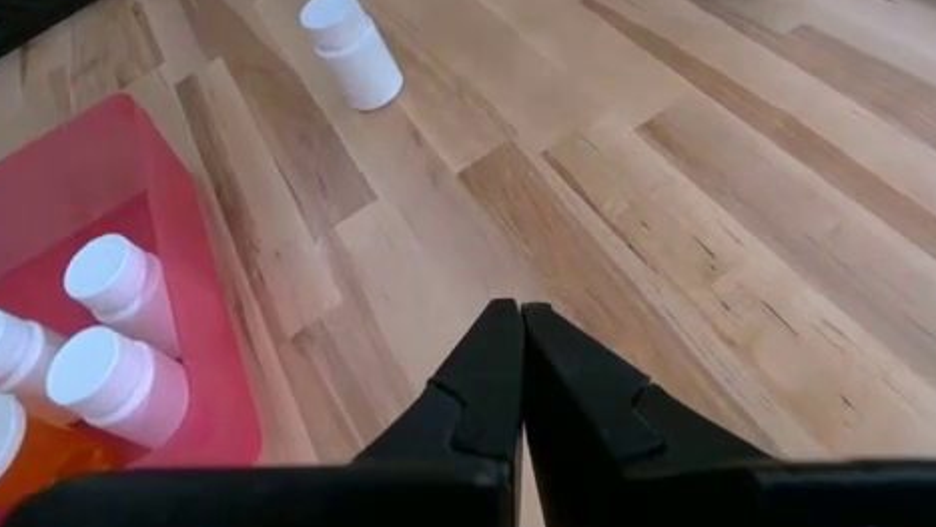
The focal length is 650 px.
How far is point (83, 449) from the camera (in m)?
0.306
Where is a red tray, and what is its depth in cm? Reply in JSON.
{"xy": [97, 181], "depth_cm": 42.9}
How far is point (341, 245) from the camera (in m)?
0.365
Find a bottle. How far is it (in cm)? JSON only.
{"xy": [115, 381], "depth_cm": 27.0}
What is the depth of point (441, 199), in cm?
36.2
